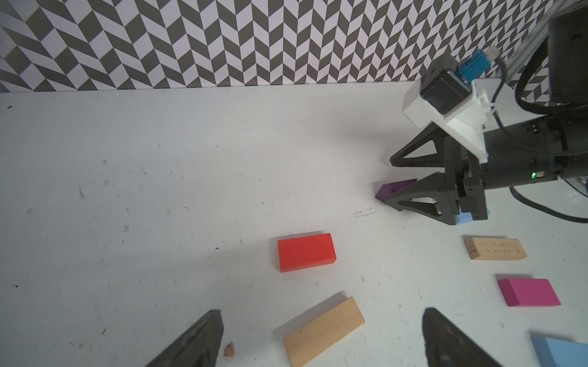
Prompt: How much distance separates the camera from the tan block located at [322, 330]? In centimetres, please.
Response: 18.6

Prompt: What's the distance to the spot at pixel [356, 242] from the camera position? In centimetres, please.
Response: 24.7

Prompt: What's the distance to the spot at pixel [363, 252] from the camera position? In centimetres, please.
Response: 24.2

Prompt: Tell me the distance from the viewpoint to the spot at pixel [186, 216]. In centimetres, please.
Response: 23.3

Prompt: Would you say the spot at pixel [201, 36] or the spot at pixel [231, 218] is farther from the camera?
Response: spot at pixel [201, 36]

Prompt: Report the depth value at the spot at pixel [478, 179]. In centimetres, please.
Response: 19.0

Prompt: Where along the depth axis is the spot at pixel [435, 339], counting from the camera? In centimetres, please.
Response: 7.8

